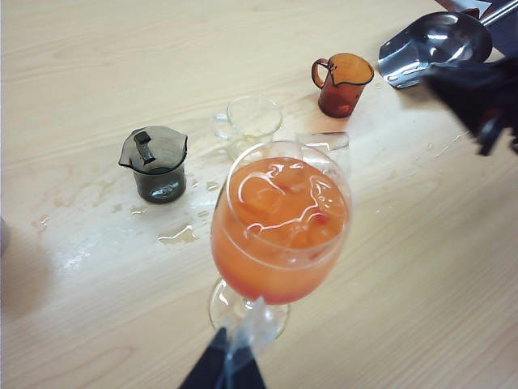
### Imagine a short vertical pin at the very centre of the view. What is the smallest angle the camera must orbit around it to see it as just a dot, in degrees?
33 deg.

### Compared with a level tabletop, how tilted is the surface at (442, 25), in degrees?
41 deg.

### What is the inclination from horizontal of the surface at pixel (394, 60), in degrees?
20 deg.

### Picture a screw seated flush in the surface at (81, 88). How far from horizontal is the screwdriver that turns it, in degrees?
90 deg.

